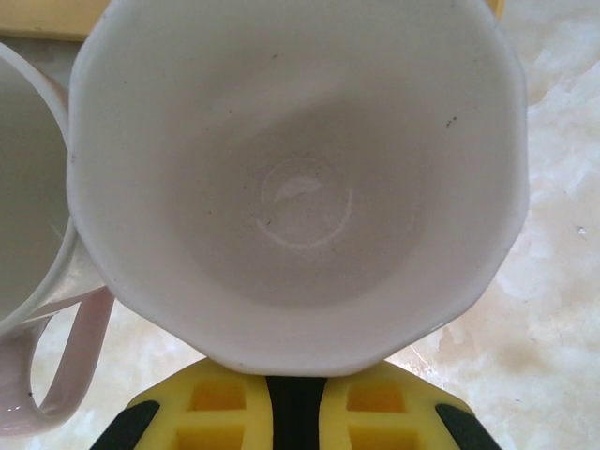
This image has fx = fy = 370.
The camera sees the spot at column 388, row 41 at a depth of 3.1 inches.
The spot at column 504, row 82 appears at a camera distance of 2.6 inches.
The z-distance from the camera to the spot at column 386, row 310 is 2.8 inches.
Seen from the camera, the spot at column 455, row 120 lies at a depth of 3.0 inches.
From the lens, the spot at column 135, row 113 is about 3.0 inches away.
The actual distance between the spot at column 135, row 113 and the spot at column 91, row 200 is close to 0.9 inches.
